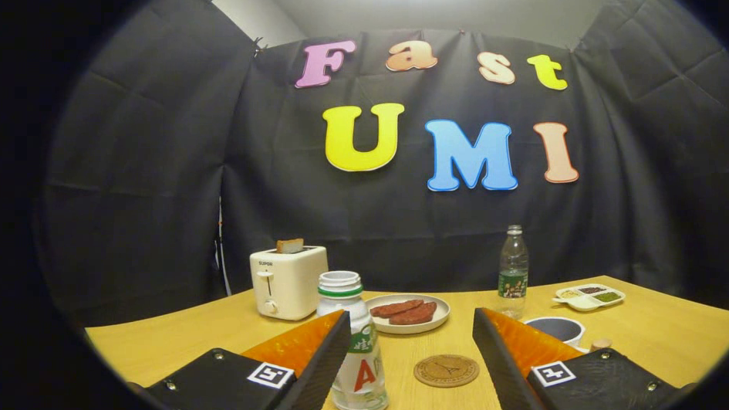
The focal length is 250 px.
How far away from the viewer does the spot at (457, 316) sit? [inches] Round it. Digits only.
18
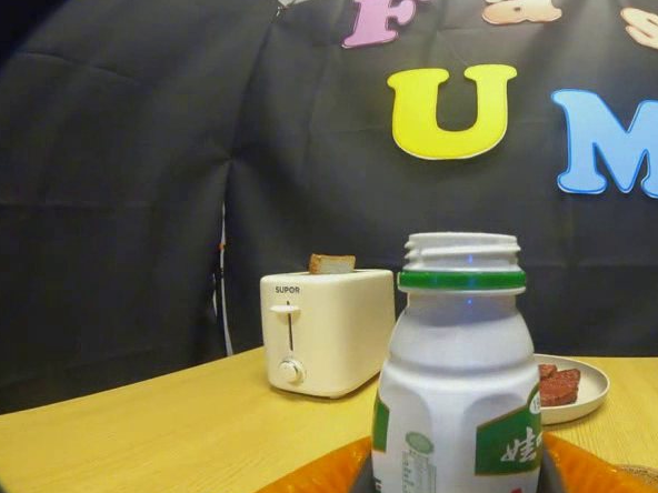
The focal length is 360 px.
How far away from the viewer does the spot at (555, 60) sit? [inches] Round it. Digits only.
25
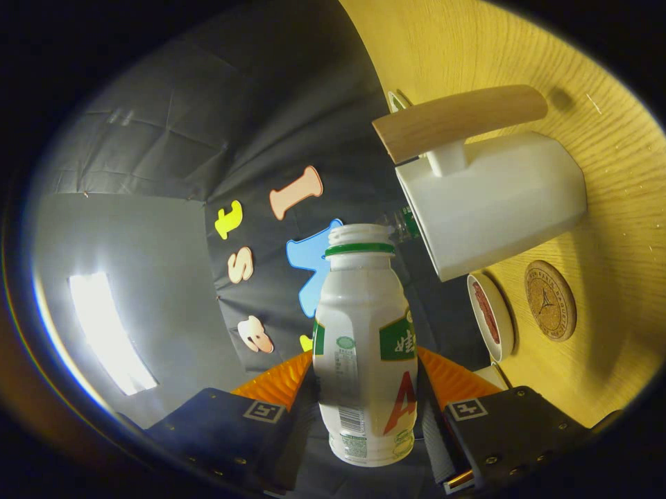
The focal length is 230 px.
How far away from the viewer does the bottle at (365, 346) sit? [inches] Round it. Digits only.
4
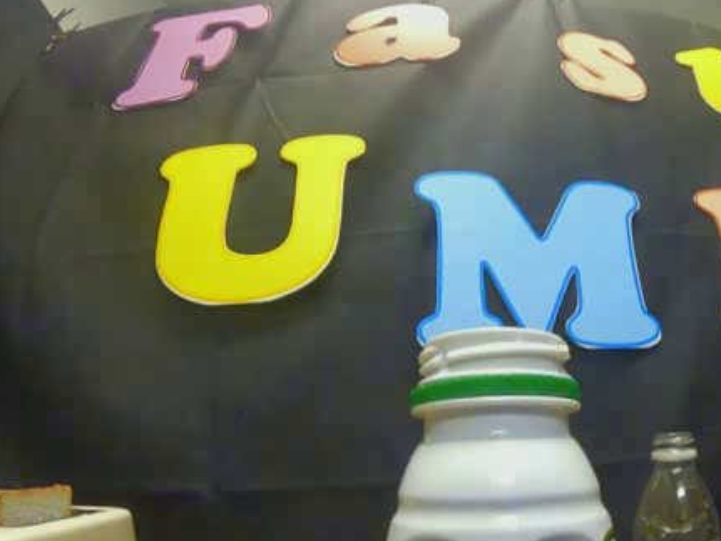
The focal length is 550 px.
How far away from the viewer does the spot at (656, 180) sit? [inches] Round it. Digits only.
30
